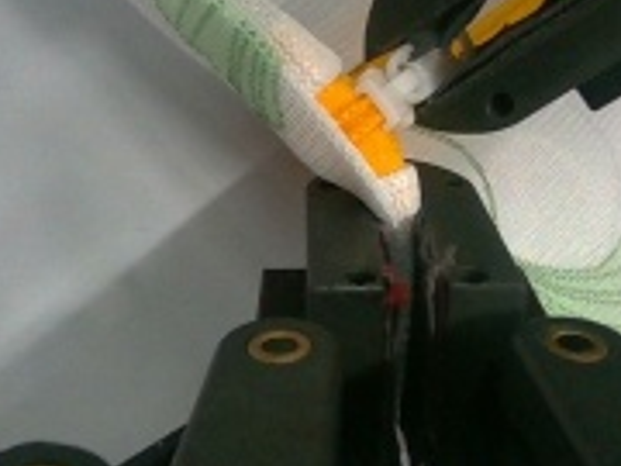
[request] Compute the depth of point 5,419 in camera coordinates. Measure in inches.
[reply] 3.8 inches
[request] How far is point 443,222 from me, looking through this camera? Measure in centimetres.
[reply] 8.7 centimetres
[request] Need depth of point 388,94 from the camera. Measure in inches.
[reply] 3.5 inches
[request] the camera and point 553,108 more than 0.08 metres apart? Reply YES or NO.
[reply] YES
